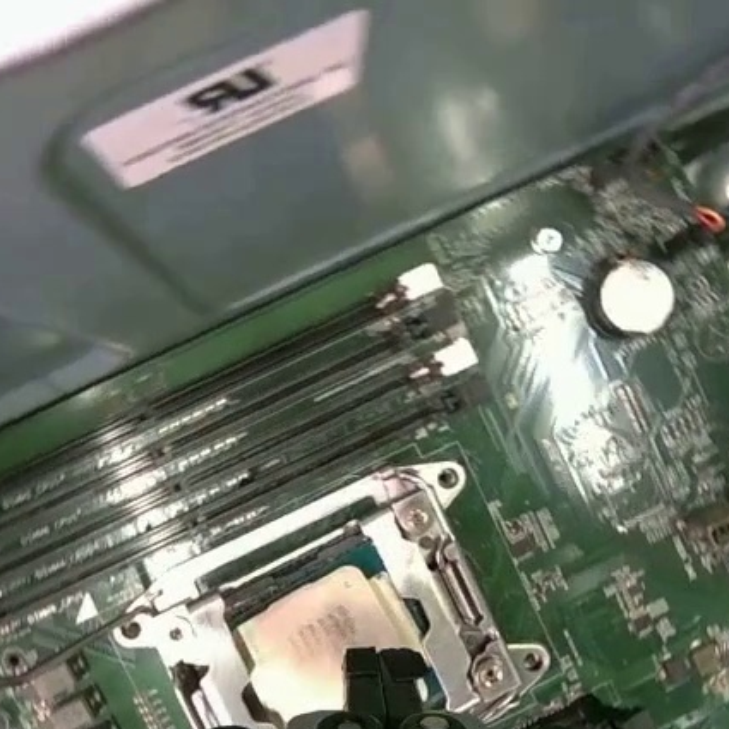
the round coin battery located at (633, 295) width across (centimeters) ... 2.4
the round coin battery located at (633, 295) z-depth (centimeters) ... 18.0
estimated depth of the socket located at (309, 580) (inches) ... 7.0
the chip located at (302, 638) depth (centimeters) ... 17.6
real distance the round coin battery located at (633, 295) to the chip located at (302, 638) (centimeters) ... 12.5
